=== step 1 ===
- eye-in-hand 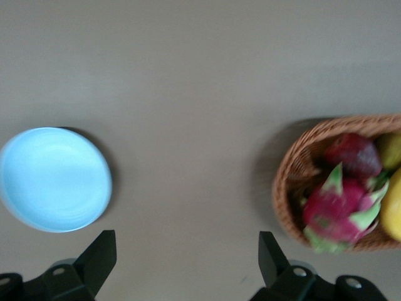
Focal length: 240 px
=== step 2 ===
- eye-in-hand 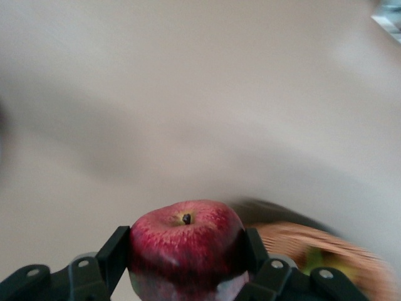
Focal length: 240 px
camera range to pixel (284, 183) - 37.6 cm
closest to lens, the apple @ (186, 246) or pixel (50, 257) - The apple @ (186, 246)
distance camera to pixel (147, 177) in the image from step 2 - 33.9 cm
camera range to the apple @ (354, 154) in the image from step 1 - 39.3 cm
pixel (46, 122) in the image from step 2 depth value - 30.1 cm
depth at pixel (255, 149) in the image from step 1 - 45.8 cm
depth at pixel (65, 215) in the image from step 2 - 33.5 cm
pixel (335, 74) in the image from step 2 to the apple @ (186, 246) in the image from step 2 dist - 33.6 cm
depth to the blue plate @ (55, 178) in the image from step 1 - 45.2 cm
